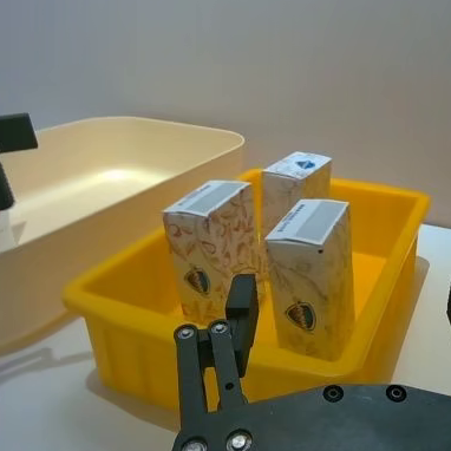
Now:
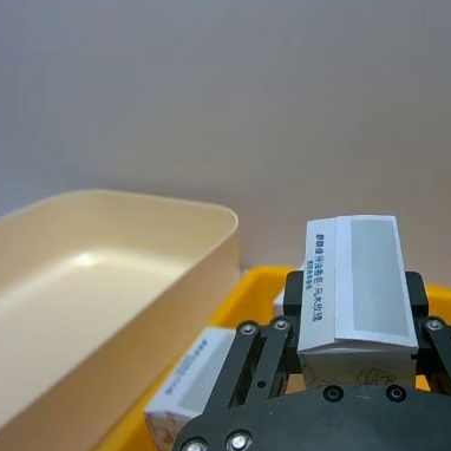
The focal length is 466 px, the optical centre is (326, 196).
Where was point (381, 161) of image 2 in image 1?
[365, 95]
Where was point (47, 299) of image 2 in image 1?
[81, 198]
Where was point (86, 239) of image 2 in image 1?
[116, 157]
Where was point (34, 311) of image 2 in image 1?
[71, 204]
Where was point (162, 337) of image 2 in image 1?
hidden
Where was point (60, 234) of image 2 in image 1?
[95, 150]
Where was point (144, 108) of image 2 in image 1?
[173, 45]
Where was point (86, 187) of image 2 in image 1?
[119, 114]
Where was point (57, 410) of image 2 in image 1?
[95, 234]
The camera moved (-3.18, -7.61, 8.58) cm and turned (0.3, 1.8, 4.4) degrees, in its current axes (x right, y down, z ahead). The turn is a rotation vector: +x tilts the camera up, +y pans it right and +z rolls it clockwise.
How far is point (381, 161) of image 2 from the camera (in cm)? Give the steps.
Match in image 1: (365, 95)
Lens distortion: small
With the camera's turn undone = (365, 95) rotated by (-0.3, -1.8, -4.4) degrees = (343, 96)
Disparity in y = 96 - 161 = -65 px
Pixels from centre = 96 - 196 = -100 px
Depth = (focal length * move down - pixels from centre * move ahead) / disparity = (466 * (-7.61) - (-100) * 8.58) / (-65) = (-3546.26 - (-858)) / (-65) = -2688.26 / (-65) = 41.4 cm
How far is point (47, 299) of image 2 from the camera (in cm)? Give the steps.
Match in image 1: (81, 198)
Lens distortion: small
With the camera's turn undone = (81, 198) rotated by (-0.3, -1.8, -4.4) degrees = (63, 220)
Disparity in y = 220 - 299 = -79 px
Pixels from centre = 220 - 196 = 24 px
Depth = (focal length * move down - pixels from centre * move ahead) / disparity = (466 * (-7.61) - 24 * 8.58) / (-79) = (-3546.26 - 205.92) / (-79) = -3752.18 / (-79) = 47.5 cm
